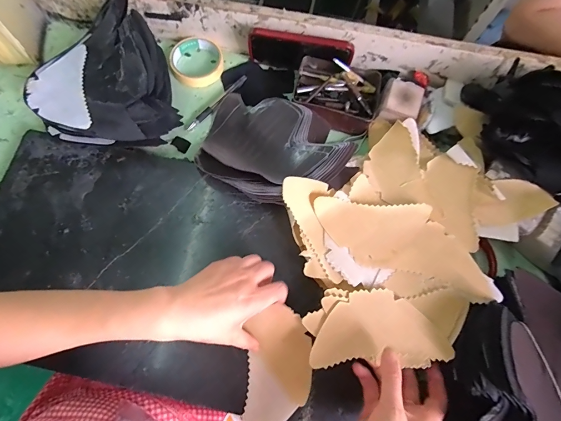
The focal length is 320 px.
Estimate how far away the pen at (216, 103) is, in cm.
50.9
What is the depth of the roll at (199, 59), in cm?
52.9
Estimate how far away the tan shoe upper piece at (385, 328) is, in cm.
35.4
